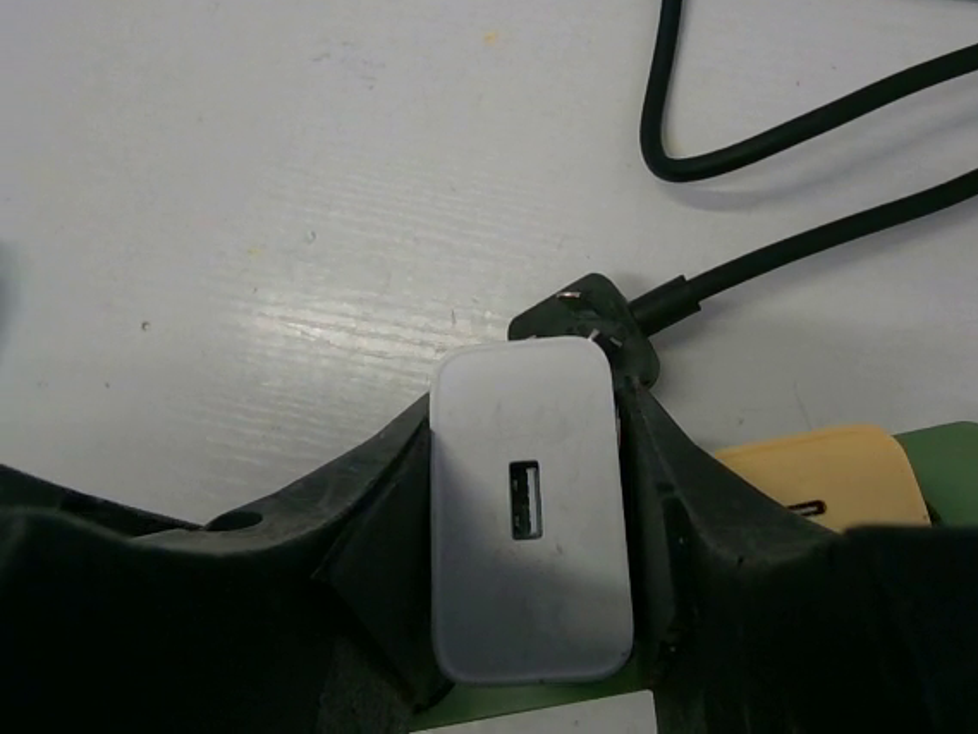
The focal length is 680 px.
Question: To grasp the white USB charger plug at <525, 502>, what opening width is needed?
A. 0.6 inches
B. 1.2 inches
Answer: B. 1.2 inches

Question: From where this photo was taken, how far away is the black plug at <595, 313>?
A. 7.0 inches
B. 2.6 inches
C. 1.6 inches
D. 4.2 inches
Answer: A. 7.0 inches

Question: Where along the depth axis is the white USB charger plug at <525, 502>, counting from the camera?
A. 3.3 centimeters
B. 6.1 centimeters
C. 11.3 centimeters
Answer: C. 11.3 centimeters

